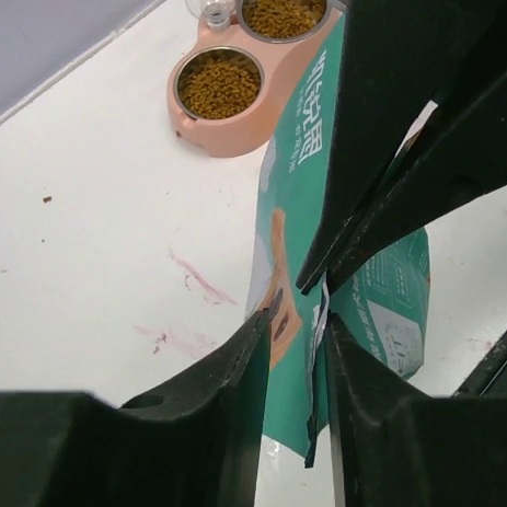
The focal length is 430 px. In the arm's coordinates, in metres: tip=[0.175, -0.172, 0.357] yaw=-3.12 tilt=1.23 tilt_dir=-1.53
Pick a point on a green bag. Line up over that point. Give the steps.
Green bag: pixel (382, 303)
Going straight down, the gripper lands at: (299, 326)
Offset right in the image ≈ 0.038 m
Offset up in the image ≈ 0.027 m
Image right, in the arm's axes = (cos(yaw), sin(yaw)) = (cos(-3.12), sin(-3.12)) = (-1.000, -0.022)
Image up, in the arm's axes = (-sin(yaw), cos(yaw)) = (0.022, -1.000)
Move = offset right · image right + offset up · image up = 0.038 · (-1.000, -0.022) + 0.027 · (0.022, -1.000) = (-0.037, -0.028) m
Target = tip + move = (0.175, -0.172) + (-0.037, -0.028) = (0.138, -0.200) m
Length of the move = √((-0.037)² + (-0.028)²) = 0.046 m
Already lined up (within 0.02 m)? 0.046 ≥ 0.02, so no
